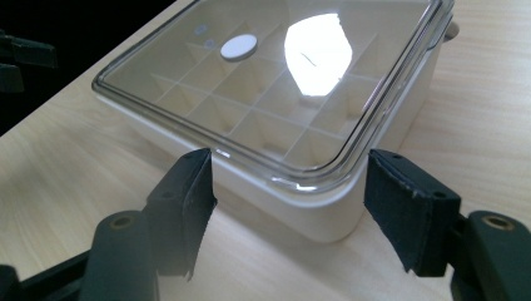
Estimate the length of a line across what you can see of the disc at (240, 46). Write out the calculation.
Actual size: about 3.4 cm
Edges: (220, 53), (256, 41)
Size in the image = sqrt((256 - 220)^2 + (53 - 41)^2) = 38 px
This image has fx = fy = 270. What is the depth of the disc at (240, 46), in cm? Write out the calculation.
Distance from the camera = focal length * actual size / size in the image = 270 * 3.4 / 38 = 24.2 cm
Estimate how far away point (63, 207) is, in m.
0.31
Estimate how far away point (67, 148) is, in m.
0.38
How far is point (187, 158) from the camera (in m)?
0.09
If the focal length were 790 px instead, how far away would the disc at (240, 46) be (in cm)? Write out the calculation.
Distance from the camera = focal length * actual size / size in the image = 790 * 3.4 / 38 = 70.7 cm
